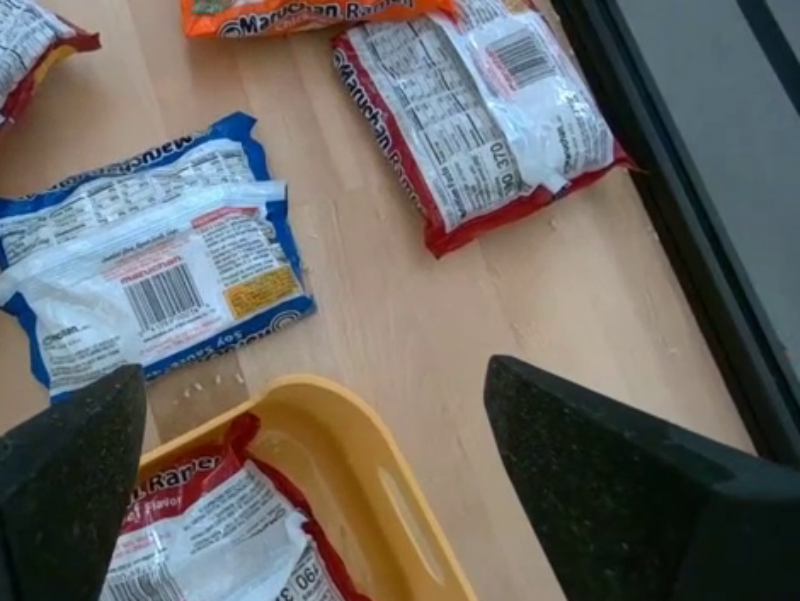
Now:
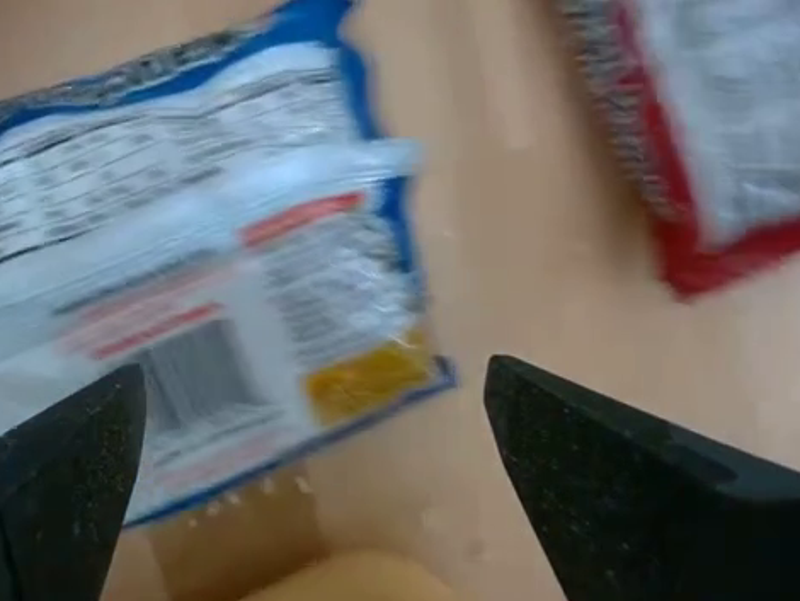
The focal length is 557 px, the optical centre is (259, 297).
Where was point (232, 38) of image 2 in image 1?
[190, 139]
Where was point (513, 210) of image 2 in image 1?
[353, 220]
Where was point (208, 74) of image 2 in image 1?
[178, 155]
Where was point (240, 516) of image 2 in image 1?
[203, 398]
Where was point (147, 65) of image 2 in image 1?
[149, 154]
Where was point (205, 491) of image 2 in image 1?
[177, 353]
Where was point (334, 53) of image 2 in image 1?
[239, 143]
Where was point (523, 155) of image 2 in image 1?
[356, 192]
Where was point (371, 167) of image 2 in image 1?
[261, 195]
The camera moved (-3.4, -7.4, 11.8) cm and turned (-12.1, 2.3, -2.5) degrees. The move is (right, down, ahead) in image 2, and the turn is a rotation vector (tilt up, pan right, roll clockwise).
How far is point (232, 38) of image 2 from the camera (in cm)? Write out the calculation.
Match in image 1: (190, 139)
Lens distortion: small
Without the rotation = (190, 139) rotated by (12.1, -2.3, 2.5) degrees = (170, -4)
Shift in x = 170 − 232 = -62 px
Pixels from centre = 170 − 259 = -89 px
Depth = (focal length × move right − pixels from centre × move ahead) / shift = (557 × (-3.4) − (-89) × 11.8) / (-62) = (-1893.8 − (-1050.2)) / (-62) = -843.6 / (-62) = 13.6 cm
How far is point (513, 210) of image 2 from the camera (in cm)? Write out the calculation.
Match in image 1: (353, 220)
Lens distortion: small
Without the rotation = (353, 220) rotated by (12.1, -2.3, 2.5) degrees = (340, 100)
Shift in x = 340 − 513 = -173 px
Pixels from centre = 340 − 259 = 81 px
Depth = (focal length × move right − pixels from centre × move ahead) / shift = (557 × (-3.4) − 81 × 11.8) / (-173) = (-1893.8 − 955.8) / (-173) = -2849.6 / (-173) = 16.5 cm
